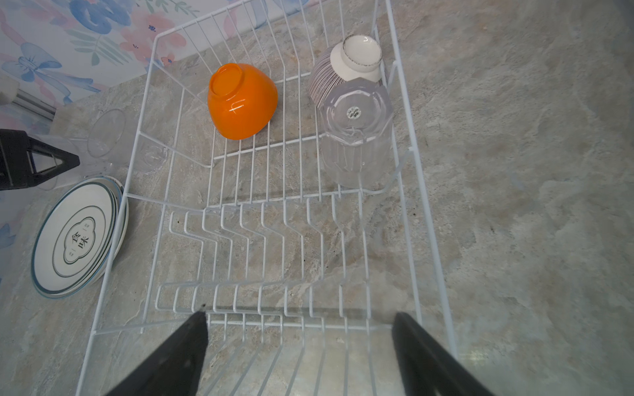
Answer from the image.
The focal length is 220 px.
[request] Are my finger tips less than 100 millimetres off from the dish rack at pixel (260,218)?
[reply] no
